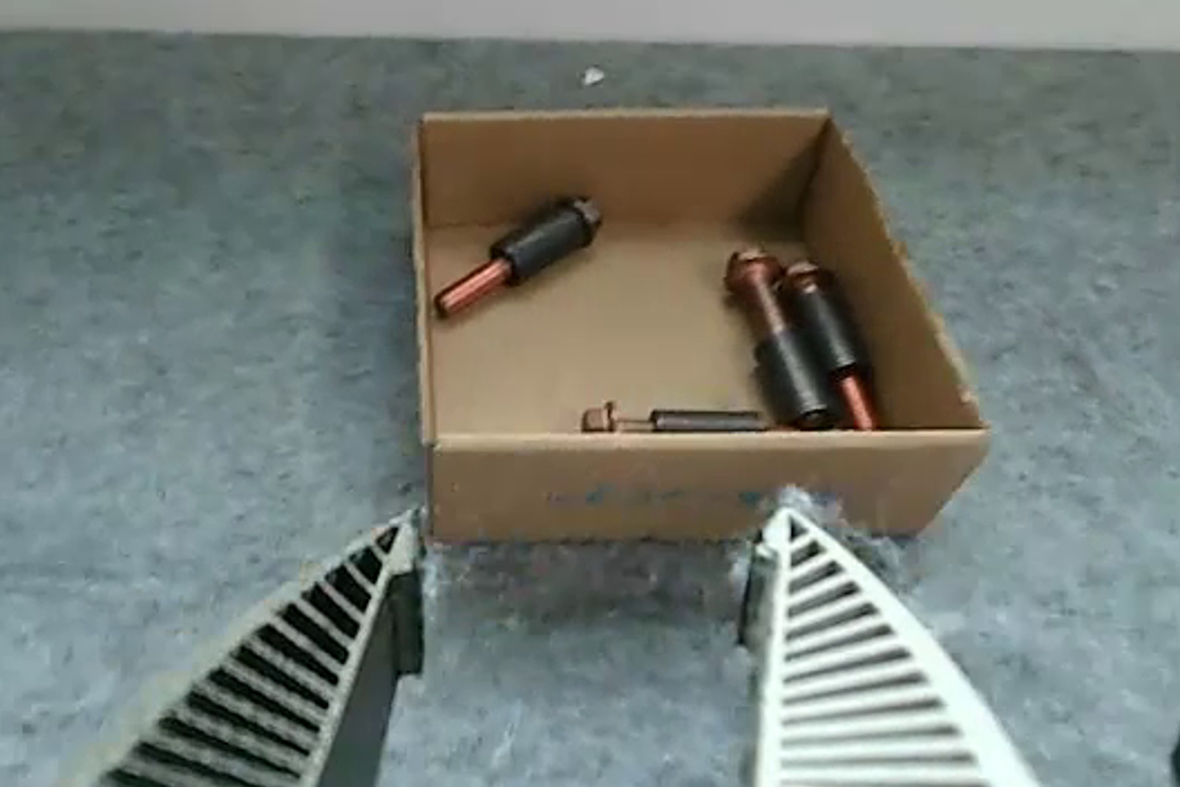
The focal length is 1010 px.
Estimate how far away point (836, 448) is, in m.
0.266
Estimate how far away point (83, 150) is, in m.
0.423
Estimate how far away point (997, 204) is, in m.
0.410
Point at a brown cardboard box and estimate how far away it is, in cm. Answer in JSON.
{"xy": [629, 323], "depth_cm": 36.2}
